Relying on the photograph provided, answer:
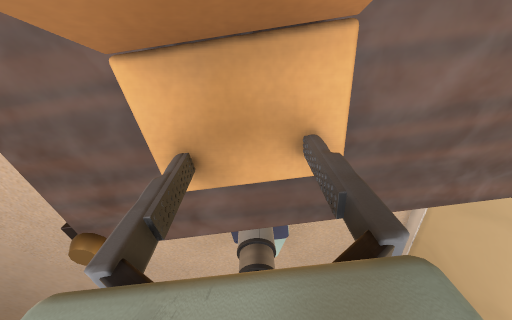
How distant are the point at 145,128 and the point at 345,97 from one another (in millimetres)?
130

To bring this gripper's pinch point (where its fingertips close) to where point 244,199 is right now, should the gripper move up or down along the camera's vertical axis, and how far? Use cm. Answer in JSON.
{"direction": "down", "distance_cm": 5.2}

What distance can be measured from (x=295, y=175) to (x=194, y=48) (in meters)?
0.106

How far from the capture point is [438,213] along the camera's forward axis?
115.3 cm

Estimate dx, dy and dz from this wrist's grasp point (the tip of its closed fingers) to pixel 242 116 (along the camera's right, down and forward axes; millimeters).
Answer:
(-2, -23, -14)

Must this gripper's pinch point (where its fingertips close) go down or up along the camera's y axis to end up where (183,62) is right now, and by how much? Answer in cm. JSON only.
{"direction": "up", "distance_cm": 5.0}

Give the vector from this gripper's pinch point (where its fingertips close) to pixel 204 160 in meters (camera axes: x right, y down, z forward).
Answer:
(-0.031, 0.005, 0.002)

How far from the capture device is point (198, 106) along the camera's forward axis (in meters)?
0.117

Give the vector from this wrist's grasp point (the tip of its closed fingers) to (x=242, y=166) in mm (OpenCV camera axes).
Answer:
(-4, 10, 5)

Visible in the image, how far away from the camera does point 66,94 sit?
15.8 centimetres

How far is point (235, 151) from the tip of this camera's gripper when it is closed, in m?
0.008

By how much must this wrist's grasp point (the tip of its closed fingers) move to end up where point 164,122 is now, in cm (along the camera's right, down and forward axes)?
(-5.3, -2.0, -1.3)

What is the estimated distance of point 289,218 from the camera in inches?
9.44

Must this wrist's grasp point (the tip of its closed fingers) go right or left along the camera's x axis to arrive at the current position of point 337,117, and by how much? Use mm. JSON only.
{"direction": "right", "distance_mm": 60}

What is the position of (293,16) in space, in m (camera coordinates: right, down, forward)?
(0.018, -0.067, 0.087)

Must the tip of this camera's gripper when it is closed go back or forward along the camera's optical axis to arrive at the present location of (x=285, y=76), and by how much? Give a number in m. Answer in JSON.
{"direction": "back", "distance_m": 0.025}

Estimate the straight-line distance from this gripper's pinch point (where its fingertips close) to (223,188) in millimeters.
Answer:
91

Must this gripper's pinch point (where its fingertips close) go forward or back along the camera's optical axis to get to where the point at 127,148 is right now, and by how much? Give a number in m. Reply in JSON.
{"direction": "forward", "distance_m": 0.050}

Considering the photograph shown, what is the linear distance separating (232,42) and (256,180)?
0.093 meters

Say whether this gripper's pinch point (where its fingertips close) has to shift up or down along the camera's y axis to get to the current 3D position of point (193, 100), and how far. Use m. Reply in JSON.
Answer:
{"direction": "up", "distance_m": 0.032}
